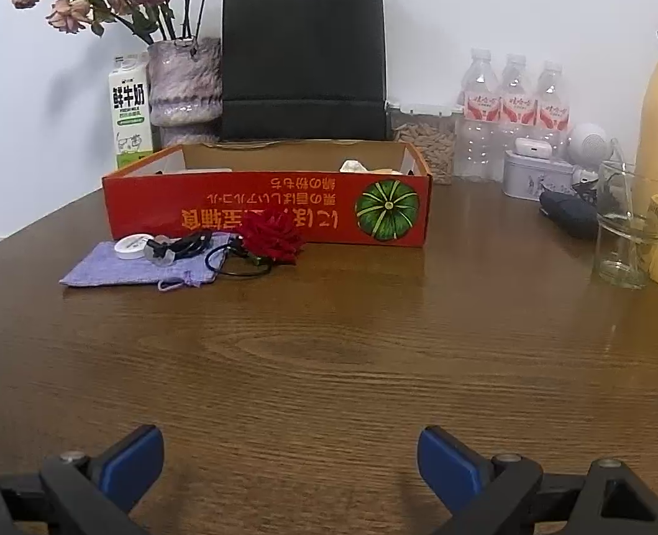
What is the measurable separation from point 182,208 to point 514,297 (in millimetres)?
306

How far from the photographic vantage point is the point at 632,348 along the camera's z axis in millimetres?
275

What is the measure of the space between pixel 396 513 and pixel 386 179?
0.968 feet

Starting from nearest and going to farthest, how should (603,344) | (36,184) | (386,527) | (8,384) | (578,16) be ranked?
(386,527), (8,384), (603,344), (578,16), (36,184)

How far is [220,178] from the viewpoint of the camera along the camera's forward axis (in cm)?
41.1

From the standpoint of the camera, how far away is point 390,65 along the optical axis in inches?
28.11

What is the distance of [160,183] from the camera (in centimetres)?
41.7

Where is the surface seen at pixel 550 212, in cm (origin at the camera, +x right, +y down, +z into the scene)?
(28.2, -7.6, 54.1)

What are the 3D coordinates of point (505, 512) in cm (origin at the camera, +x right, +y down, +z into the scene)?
(3.1, 4.0, 6.7)

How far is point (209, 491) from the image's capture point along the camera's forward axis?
17.1 centimetres

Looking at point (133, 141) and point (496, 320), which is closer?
point (496, 320)

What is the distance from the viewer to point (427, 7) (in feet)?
2.173

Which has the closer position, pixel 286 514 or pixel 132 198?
pixel 286 514

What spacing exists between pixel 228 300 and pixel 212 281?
32mm

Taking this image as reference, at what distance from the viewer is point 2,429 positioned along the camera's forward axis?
19.2 cm

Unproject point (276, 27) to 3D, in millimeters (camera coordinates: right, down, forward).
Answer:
(-70, -360, 623)

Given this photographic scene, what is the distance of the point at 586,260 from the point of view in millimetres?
424

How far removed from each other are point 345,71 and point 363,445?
0.563 m

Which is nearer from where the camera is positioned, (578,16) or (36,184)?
(578,16)

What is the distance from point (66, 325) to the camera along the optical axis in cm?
29.4

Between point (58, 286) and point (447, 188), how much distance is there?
51.9 centimetres

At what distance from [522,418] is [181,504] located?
0.171 metres

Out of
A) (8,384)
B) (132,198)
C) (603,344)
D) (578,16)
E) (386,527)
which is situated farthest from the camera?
(578,16)
